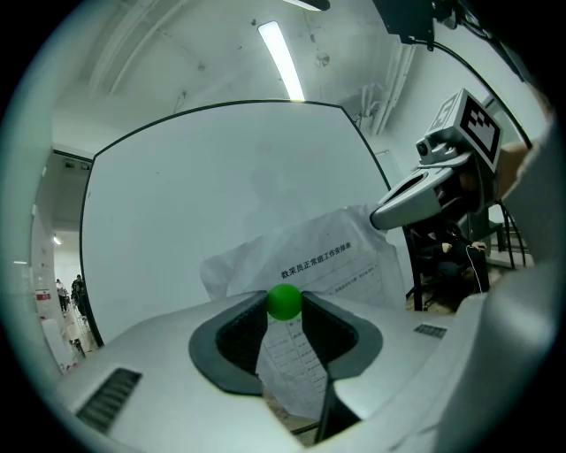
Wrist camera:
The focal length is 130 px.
Let me know whether the spot at pixel (356,124) is farther from the camera than 900 millimetres.
Yes
farther from camera: the spot at pixel (164,242) or the spot at pixel (332,318)?
The spot at pixel (164,242)
If you measured straight from the spot at pixel (304,139) to the spot at pixel (307,217) with a ruler, what would you get?
Approx. 263 millimetres
